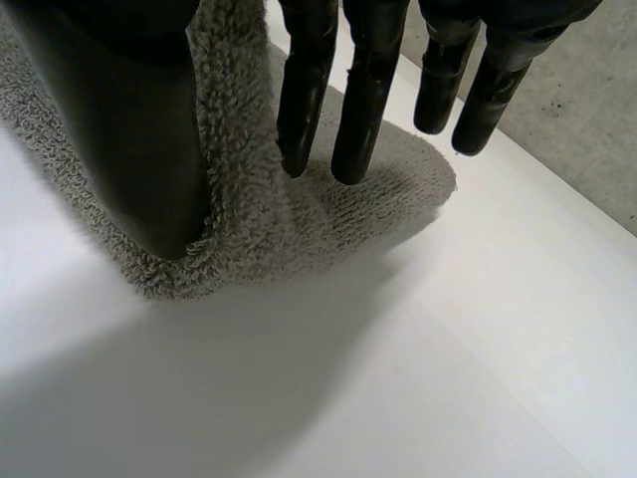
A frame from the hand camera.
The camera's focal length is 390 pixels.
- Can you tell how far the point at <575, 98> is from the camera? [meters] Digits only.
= 0.577
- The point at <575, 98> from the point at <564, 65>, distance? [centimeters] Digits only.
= 5.1
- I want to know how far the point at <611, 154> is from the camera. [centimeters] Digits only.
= 57.0
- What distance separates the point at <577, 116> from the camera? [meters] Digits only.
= 0.582
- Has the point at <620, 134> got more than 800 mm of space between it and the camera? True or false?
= False.
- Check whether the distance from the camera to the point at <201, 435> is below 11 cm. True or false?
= False.
